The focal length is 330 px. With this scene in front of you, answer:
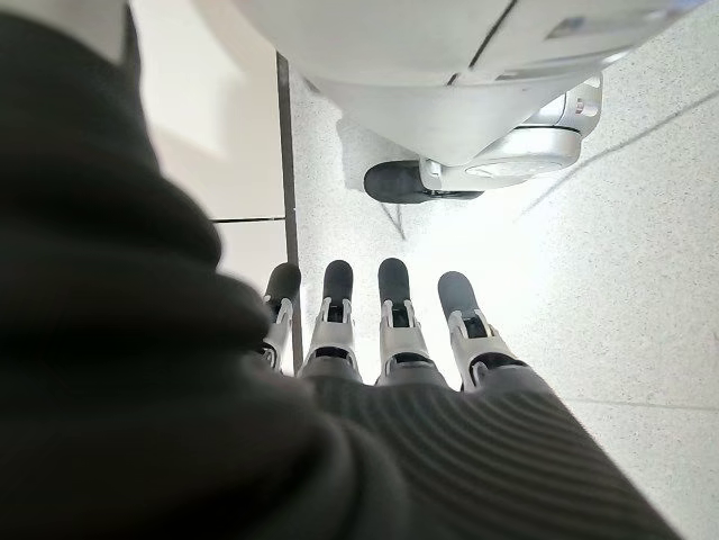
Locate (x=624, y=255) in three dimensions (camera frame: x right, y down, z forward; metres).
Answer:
(0.422, -0.023, 0.477)

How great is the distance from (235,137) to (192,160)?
0.275 feet

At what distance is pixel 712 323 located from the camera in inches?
17.81

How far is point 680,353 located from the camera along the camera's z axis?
18.57 inches

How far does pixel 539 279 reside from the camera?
518 millimetres

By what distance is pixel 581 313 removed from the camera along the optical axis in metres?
0.507

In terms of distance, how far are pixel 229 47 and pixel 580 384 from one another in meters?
0.689

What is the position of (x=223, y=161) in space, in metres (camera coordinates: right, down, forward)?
(-0.126, -0.130, 0.392)

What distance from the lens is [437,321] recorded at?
1.895 ft

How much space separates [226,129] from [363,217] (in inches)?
10.52

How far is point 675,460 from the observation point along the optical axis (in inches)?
19.44

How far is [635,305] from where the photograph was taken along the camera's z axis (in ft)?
1.581

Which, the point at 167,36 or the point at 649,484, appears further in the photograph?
the point at 649,484

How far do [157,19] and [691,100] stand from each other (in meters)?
0.643

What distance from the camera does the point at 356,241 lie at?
1.934 ft

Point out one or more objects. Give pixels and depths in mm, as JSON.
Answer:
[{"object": "floor", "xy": [630, 281], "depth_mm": 479}]

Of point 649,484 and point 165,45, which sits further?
point 649,484
